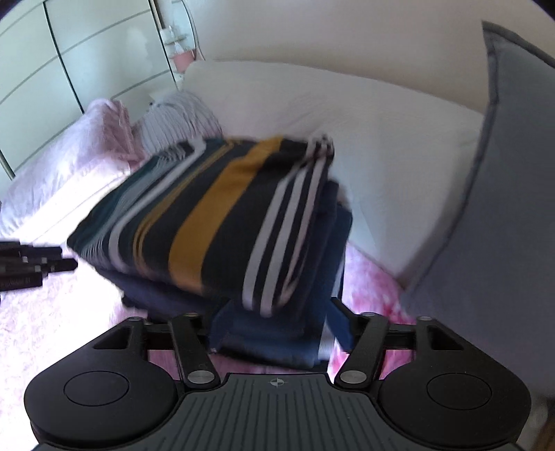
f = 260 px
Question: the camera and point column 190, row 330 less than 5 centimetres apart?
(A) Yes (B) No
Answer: (B) No

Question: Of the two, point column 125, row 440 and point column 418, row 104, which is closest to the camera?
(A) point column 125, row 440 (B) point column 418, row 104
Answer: (A) point column 125, row 440

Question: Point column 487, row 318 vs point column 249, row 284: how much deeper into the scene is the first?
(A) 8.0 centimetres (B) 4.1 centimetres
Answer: (B) 4.1 centimetres

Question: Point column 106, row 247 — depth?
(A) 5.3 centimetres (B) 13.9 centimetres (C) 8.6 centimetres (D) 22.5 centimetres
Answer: (D) 22.5 centimetres

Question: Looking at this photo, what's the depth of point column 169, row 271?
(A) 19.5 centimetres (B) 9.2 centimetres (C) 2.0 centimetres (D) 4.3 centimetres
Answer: (A) 19.5 centimetres

